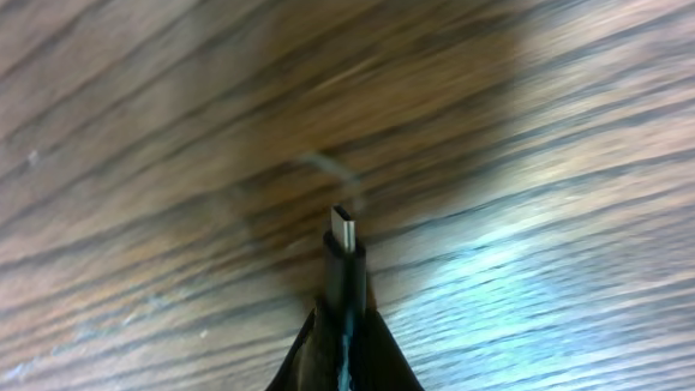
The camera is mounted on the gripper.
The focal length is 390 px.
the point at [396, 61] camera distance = 7.1 cm.
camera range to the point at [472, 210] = 8.4 cm.
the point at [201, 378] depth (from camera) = 11.1 cm.
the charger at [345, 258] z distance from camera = 8.7 cm.
